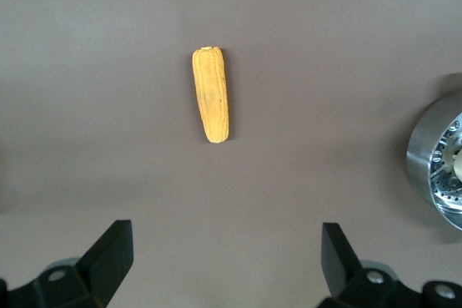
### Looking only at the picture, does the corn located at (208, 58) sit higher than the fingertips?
Yes.

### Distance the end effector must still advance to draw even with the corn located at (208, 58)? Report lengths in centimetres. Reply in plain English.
Depth-wise, along the approach, the corn located at (208, 58) lies in front of the fingers by 35.1 centimetres.

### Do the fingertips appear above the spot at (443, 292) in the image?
Yes.

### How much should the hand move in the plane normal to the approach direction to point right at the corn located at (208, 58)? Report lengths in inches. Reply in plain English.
Aligning the claw with the corn located at (208, 58) in gripper coordinates takes 2.1 inches left and 4.0 inches up.

